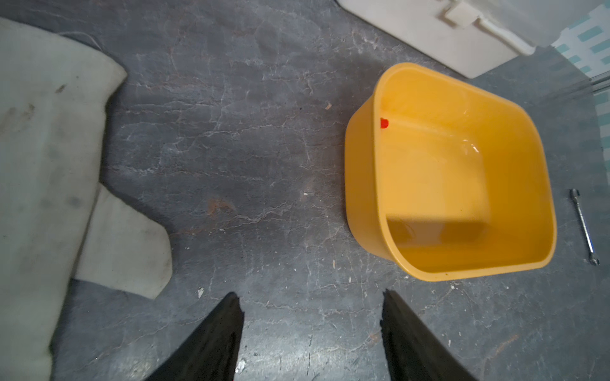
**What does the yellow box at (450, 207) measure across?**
The yellow box at (450, 207): about 16.4 cm.

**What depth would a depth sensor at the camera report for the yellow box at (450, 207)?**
Estimated at 26.3 cm.

